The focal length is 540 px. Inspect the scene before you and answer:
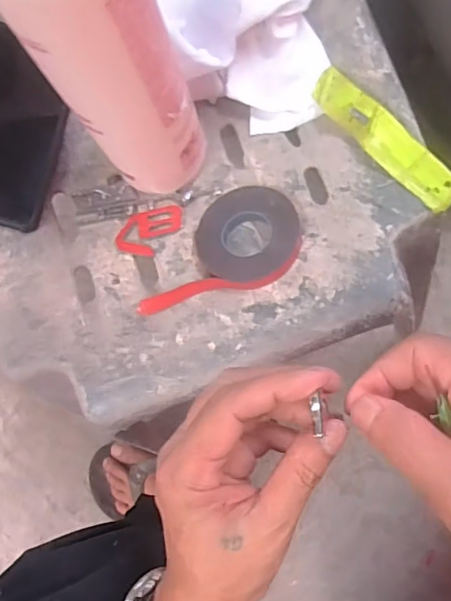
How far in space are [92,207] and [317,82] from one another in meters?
0.211

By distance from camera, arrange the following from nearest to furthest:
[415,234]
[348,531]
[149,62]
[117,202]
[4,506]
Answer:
1. [149,62]
2. [415,234]
3. [117,202]
4. [348,531]
5. [4,506]

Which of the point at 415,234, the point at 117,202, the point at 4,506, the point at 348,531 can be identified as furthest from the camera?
the point at 4,506

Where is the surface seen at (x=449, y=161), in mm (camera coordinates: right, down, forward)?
(317, -192, 782)

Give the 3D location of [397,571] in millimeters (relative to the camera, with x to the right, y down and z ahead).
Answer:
(243, 383, 702)

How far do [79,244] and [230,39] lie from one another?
7.76 inches

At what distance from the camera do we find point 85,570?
40.1 centimetres

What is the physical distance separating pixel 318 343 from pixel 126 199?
0.207 m

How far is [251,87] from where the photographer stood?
0.469 m

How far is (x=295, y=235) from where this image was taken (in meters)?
0.431

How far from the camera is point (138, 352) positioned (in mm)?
426

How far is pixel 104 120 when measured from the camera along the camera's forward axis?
1.289 ft

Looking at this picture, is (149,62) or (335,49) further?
(335,49)

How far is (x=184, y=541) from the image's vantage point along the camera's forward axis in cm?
24.2

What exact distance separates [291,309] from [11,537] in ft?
2.062

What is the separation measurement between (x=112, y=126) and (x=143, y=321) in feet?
0.459

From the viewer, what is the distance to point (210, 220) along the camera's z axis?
457 mm

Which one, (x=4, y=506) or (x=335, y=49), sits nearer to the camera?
(x=335, y=49)

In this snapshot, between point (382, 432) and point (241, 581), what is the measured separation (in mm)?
99

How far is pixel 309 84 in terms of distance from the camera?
0.462m

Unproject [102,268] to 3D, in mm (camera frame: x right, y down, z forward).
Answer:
(-100, -24, 463)

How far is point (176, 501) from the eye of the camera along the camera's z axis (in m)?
0.243

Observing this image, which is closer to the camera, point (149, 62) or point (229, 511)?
point (229, 511)
